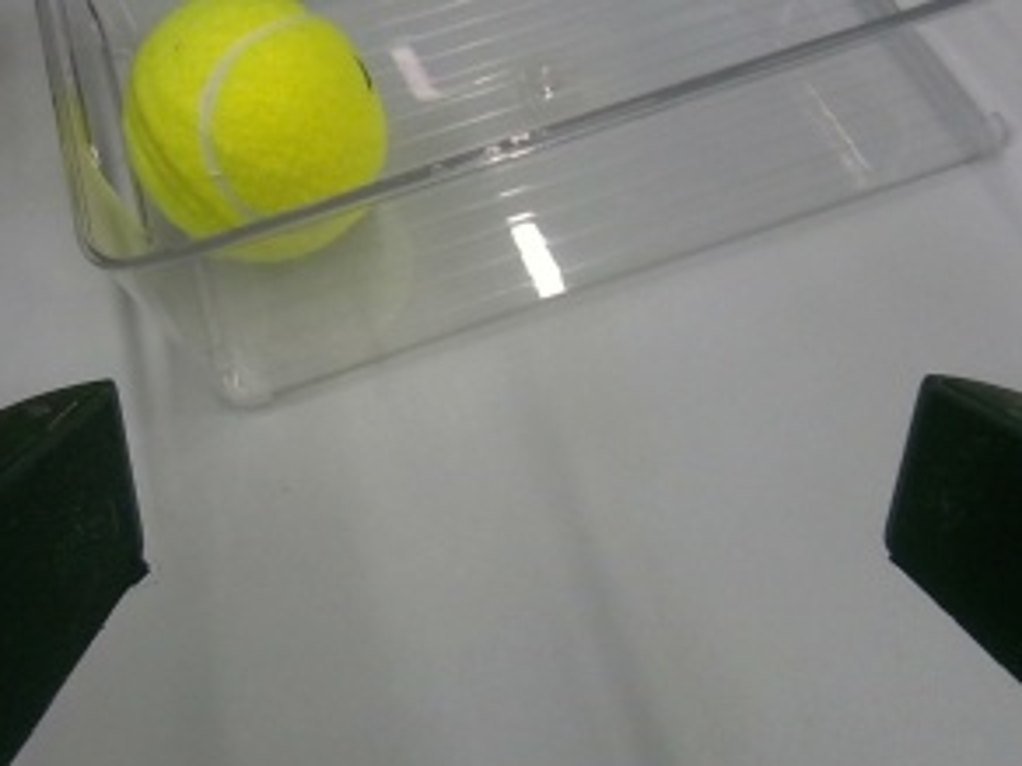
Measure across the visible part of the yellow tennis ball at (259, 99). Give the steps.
Real size: about 6.2 cm
Endpoints: (128, 141), (365, 66)
Size in the image = sqrt((365 - 128)^2 + (141 - 66)^2) = 249 px
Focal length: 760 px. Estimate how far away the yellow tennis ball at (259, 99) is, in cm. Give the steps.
Depth = focal length * real size / size in the image = 760 * 6.2 / 249 = 18.9 cm
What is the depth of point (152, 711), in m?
0.189
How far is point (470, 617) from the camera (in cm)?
19.4
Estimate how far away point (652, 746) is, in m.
0.180
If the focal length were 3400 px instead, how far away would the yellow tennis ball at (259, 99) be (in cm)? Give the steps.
Depth = focal length * real size / size in the image = 3400 * 6.2 / 249 = 84.7 cm
